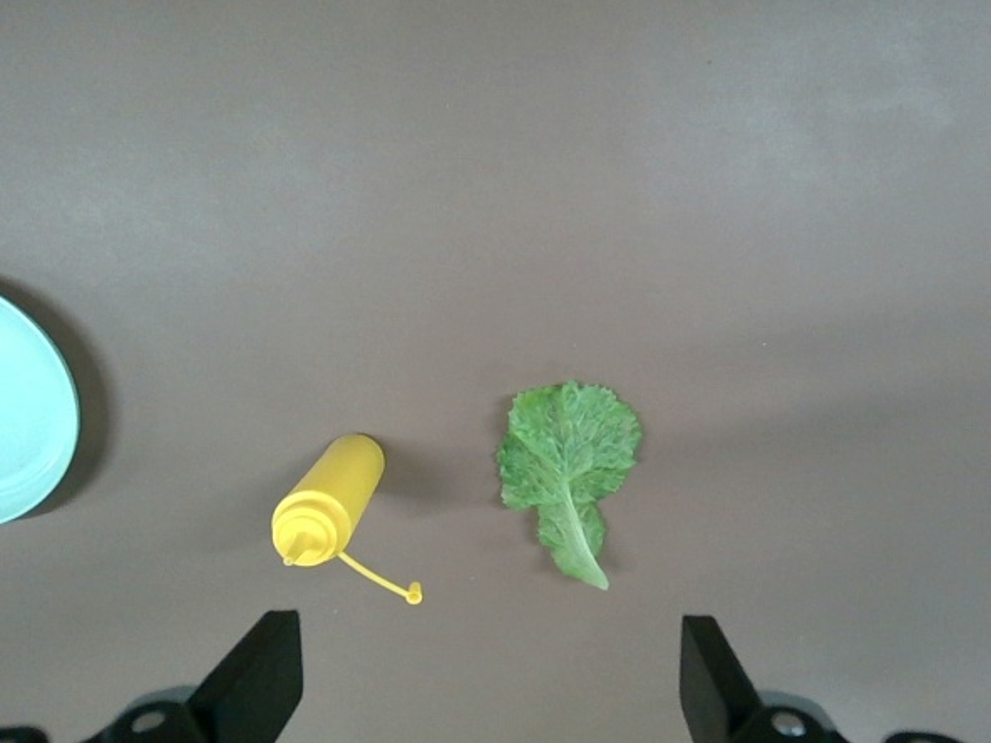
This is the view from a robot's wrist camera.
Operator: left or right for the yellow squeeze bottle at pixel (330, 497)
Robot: For the yellow squeeze bottle at pixel (330, 497), it's left.
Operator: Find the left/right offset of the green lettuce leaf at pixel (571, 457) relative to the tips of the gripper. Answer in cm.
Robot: About 4.0 cm to the right, I think.
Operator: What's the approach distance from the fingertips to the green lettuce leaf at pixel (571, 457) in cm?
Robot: About 35.5 cm.
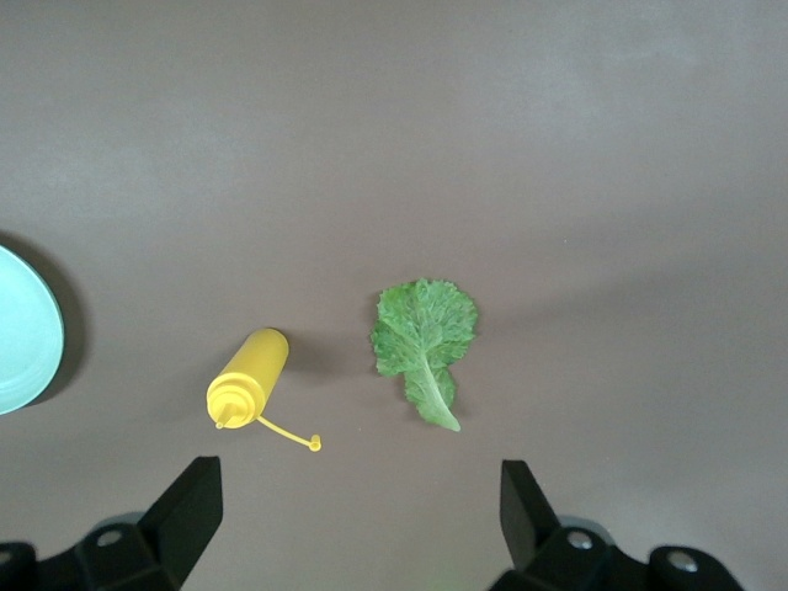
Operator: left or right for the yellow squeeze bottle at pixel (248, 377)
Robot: For the yellow squeeze bottle at pixel (248, 377), it's left.
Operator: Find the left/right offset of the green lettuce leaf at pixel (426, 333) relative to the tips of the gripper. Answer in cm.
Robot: About 4.6 cm to the right, I think.
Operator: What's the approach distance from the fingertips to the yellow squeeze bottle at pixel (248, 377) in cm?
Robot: About 22.6 cm.
